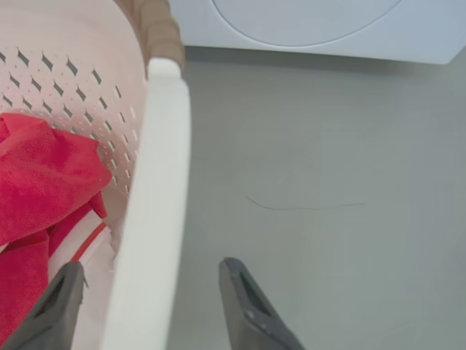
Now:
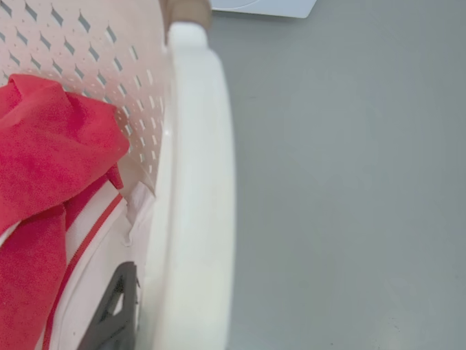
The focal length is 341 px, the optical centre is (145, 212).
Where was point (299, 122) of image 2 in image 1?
[269, 156]
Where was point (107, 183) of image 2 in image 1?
[91, 212]
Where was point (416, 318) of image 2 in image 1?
[390, 340]
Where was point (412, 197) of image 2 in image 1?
[378, 223]
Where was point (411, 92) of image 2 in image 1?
[370, 128]
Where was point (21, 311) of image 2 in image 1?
[2, 336]
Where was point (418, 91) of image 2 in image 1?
[377, 127]
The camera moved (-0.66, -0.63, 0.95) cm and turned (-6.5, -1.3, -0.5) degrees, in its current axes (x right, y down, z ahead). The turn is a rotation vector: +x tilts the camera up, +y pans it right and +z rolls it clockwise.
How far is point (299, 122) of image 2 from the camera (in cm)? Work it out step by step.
In image 1: (269, 156)
Lens distortion: small
Corrected for the turn = (269, 156) rotated by (6.5, 1.3, 0.5) degrees = (282, 116)
Parallax in x = 282 - 299 = -17 px
Pixels from centre = 282 - 145 = 137 px
Depth = (focal length * move right - pixels from centre * move ahead) / parallax = (341 * (-0.66) - 137 * 0.95) / (-17) = (-225.06 - 130.15) / (-17) = -355.21 / (-17) = 20.9 cm
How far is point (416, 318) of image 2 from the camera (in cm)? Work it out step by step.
In image 1: (390, 340)
Lens distortion: too large to triangulate
Depth by eye ~ 17.9 cm
